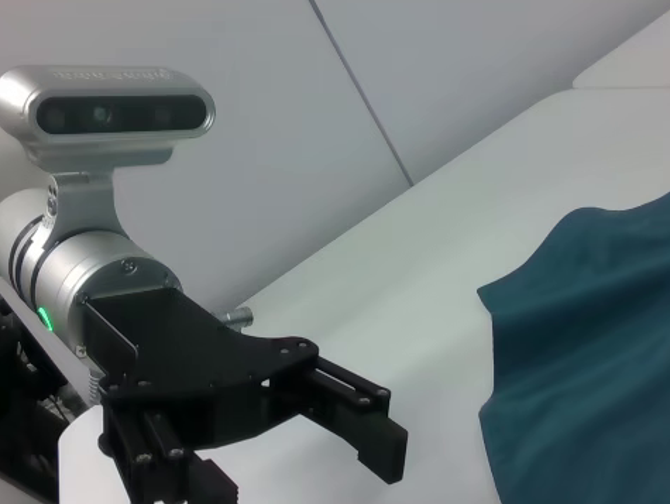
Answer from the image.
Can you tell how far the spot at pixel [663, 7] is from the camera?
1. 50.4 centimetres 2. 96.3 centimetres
2
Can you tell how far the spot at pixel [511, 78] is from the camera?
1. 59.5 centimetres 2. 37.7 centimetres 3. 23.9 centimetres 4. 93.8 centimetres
4
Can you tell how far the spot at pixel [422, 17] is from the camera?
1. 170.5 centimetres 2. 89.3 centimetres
2
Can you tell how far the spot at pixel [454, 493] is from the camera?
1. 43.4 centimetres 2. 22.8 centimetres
1
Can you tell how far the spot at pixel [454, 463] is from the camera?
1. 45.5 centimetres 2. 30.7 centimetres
1
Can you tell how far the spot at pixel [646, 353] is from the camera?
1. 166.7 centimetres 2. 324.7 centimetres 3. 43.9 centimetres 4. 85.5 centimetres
3
